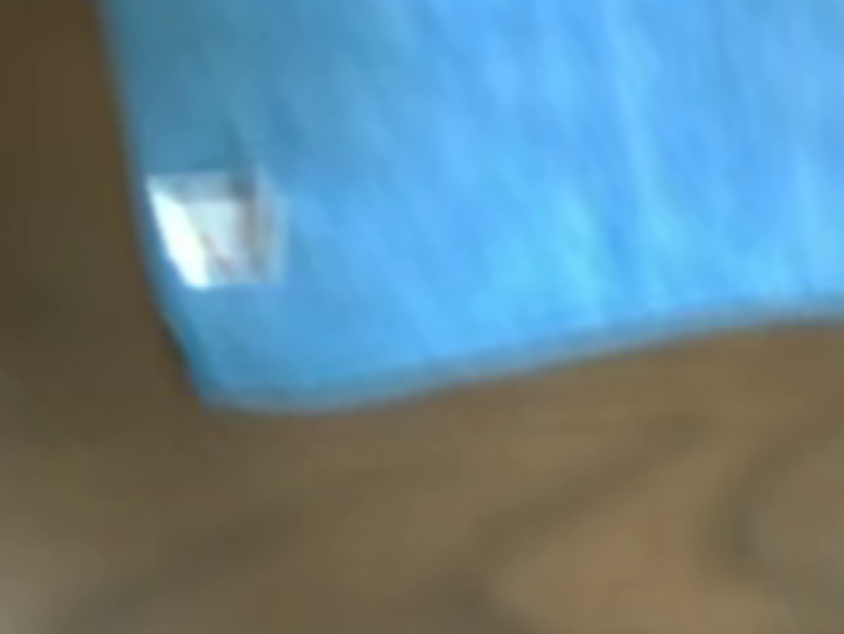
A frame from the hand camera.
(1) Does the small white tag located at (211, 204) fall inside the left half of the frame?
Solution: yes
(2) Which vertical line of a 3x3 composition grid lies closer to the small white tag located at (211, 204): right or left?
Solution: left
